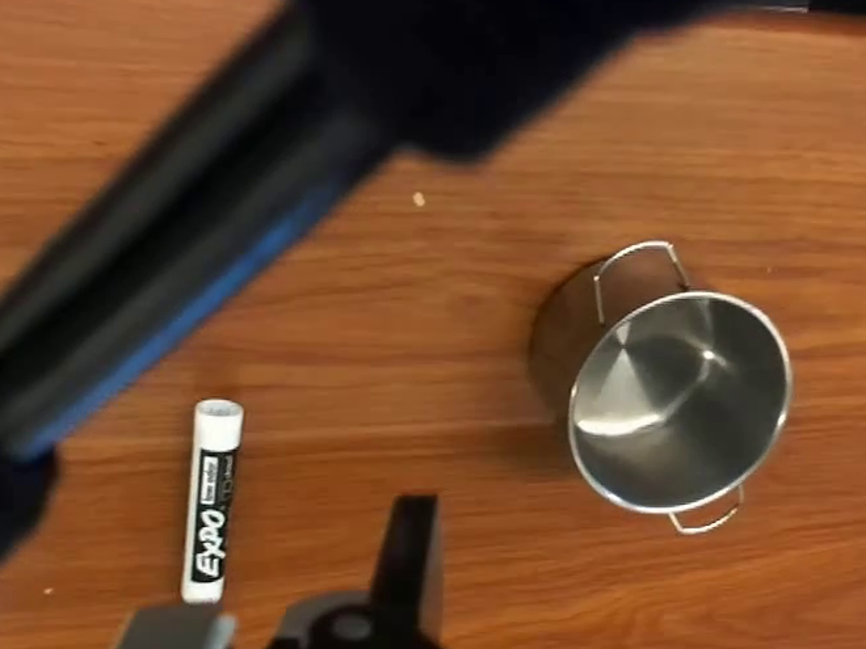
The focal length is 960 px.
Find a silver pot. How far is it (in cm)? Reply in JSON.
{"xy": [658, 361], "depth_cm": 43.7}
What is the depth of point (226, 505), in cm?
39.3
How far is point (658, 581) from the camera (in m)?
0.496
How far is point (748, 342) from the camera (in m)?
0.396
